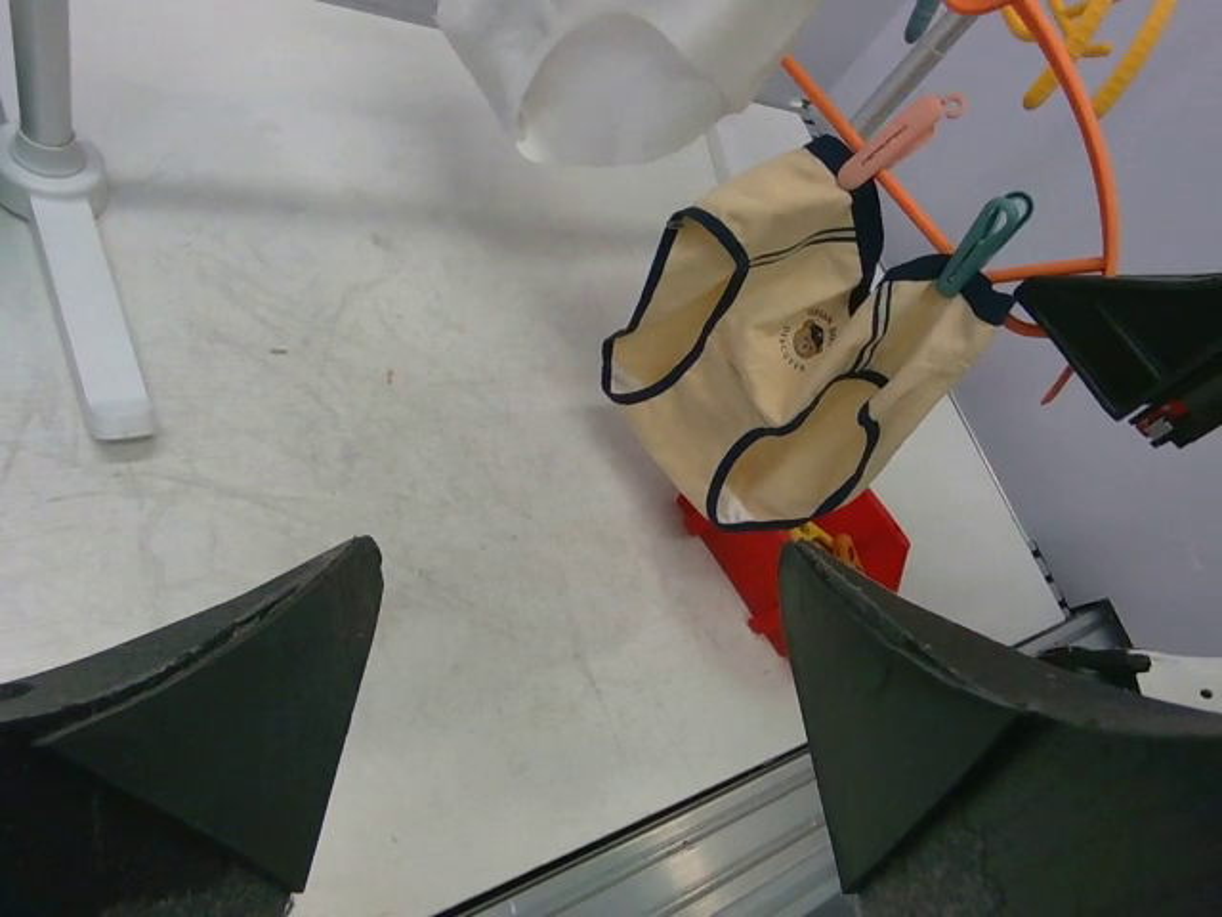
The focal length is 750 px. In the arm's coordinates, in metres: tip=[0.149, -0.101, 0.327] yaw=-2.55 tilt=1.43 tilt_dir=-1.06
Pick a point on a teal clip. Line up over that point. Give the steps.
Teal clip: pixel (1003, 214)
Going straight down, the gripper lands at: (309, 764)
Offset right in the image ~ 0.218 m
Offset up in the image ~ 0.222 m
Image right, in the arm's axes = (cos(yaw), sin(yaw)) = (cos(-2.55), sin(-2.55)) = (-0.830, -0.558)
Image up, in the arm's axes = (-sin(yaw), cos(yaw)) = (0.558, -0.830)
Move = offset right * image right + offset up * image up = 0.218 * (-0.830, -0.558) + 0.222 * (0.558, -0.830) = (-0.057, -0.306) m
New position = tip + move = (0.149, -0.101) + (-0.057, -0.306) = (0.092, -0.407) m
Length of the move = sqrt((-0.057)**2 + (-0.306)**2) = 0.311 m
Lined up before moving (within 0.02 m)? 0.311 >= 0.02, so no
